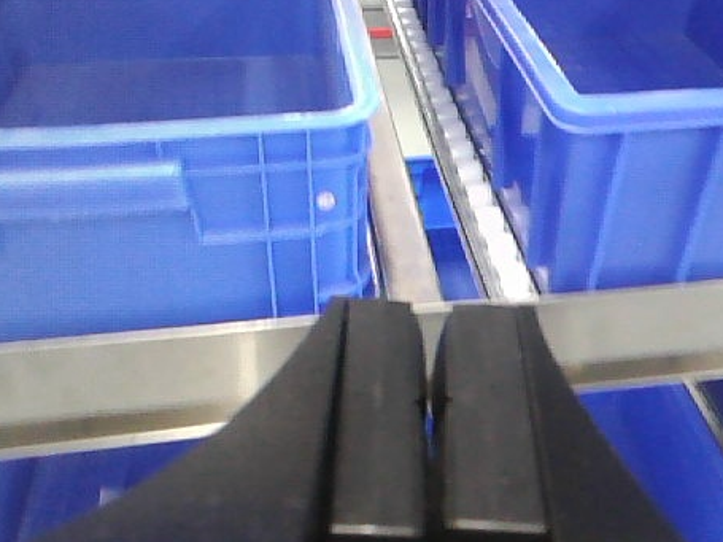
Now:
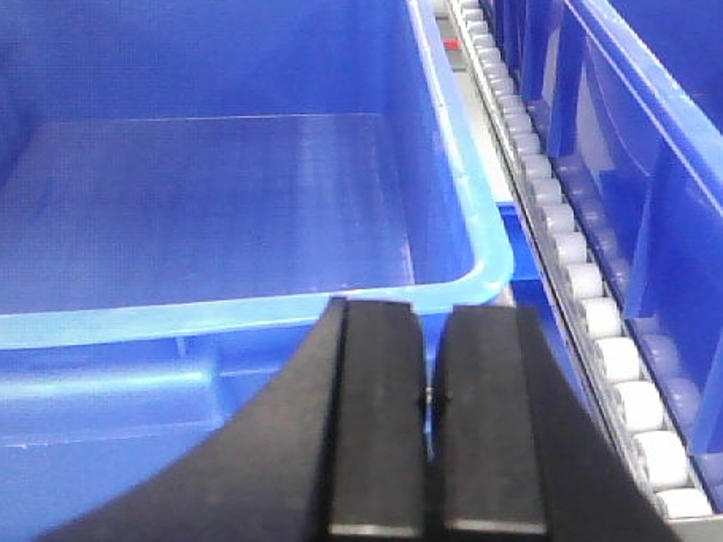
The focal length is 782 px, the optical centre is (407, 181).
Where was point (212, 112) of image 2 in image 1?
[171, 55]
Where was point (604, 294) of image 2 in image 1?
[483, 180]
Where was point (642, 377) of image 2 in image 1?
[504, 230]
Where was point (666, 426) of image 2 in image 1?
[517, 258]
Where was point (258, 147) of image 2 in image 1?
[210, 81]
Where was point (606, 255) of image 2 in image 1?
[486, 153]
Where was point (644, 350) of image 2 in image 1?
[506, 212]
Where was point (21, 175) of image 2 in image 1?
[15, 104]
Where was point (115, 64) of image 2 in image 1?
[89, 15]
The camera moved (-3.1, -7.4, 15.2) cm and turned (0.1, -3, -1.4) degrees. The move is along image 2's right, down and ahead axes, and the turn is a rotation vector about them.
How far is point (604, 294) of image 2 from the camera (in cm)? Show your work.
Match in image 1: (483, 180)
Lens distortion: small
Without the rotation = (483, 180) rotated by (-0.1, 3, 1.4) degrees = (525, 184)
Disparity in y = 184 − 294 = -110 px
Pixels from centre = 184 − 181 = 3 px
Depth = (focal length × move down − pixels from centre × move ahead) / disparity = (782 × (-7.4) − 3 × 15.2) / (-110) = (-5786.8 − 45.6) / (-110) = -5832.4 / (-110) = 53.0 cm
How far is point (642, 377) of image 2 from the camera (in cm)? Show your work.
Match in image 1: (504, 230)
Lens distortion: small
Without the rotation = (504, 230) rotated by (-0.1, 3, 1.4) degrees = (545, 235)
Disparity in y = 235 − 377 = -142 px
Pixels from centre = 235 − 181 = 54 px
Depth = (focal length × move down − pixels from centre × move ahead) / disparity = (782 × (-7.4) − 54 × 15.2) / (-142) = (-5786.8 − 820.8) / (-142) = -6607.6 / (-142) = 46.5 cm
